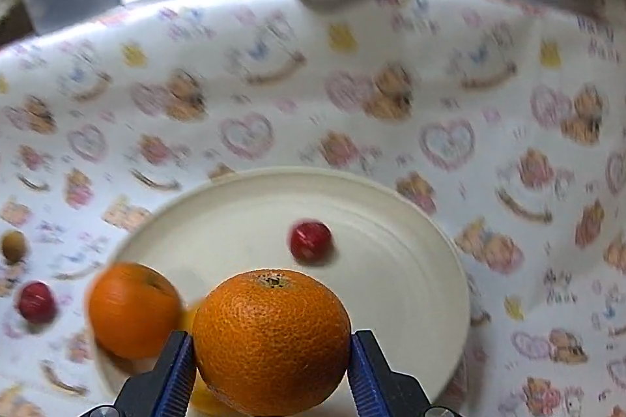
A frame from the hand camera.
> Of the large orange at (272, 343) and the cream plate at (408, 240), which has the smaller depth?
The large orange is nearer the lens.
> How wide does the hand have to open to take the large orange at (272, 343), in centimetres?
I'd say 4.6 cm.
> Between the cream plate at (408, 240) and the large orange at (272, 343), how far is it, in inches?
They're about 5.7 in apart.
